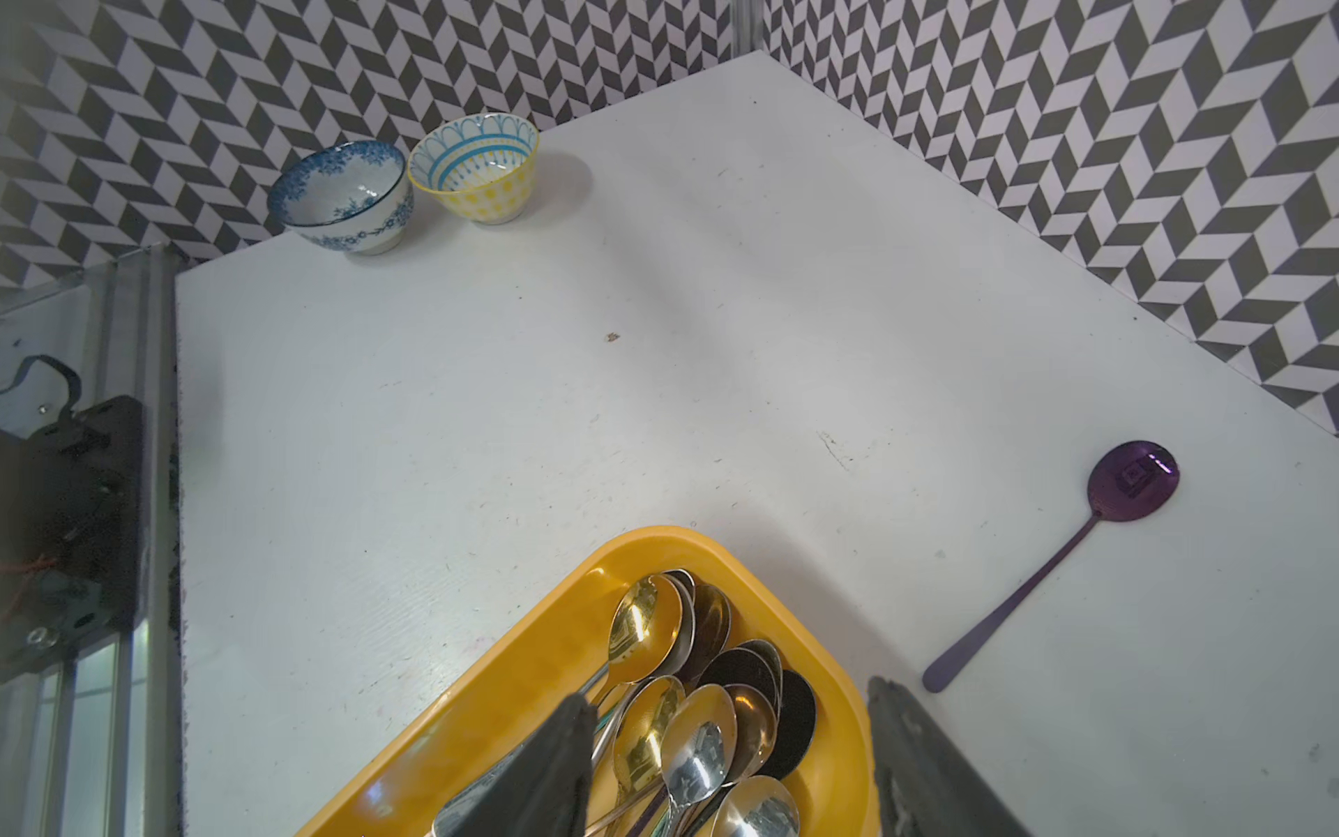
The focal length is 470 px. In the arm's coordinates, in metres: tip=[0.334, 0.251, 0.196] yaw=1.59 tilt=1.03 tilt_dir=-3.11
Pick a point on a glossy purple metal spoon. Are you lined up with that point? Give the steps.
Glossy purple metal spoon: at (1137, 475)
Where the gripper would land if lowered straight down: (711, 735)
Error right in the image ~ 0.284 m
Error up in the image ~ 0.142 m
Image right, in the arm's axes = (cos(yaw), sin(yaw)) = (cos(1.59), sin(1.59)) = (-0.019, 1.000)
Image up, in the arm's axes = (-sin(yaw), cos(yaw)) = (-1.000, -0.019)
Move = error right * image right + error up * image up = 0.284 * (-0.019, 1.000) + 0.142 * (-1.000, -0.019) = (-0.147, 0.281) m
New position = tip + move = (0.334, 0.251) + (-0.147, 0.281) = (0.187, 0.532) m
Length of the move = sqrt((-0.147)**2 + 0.281**2) = 0.317 m
Lined up (within 0.02 m)? 0.317 >= 0.02, so no
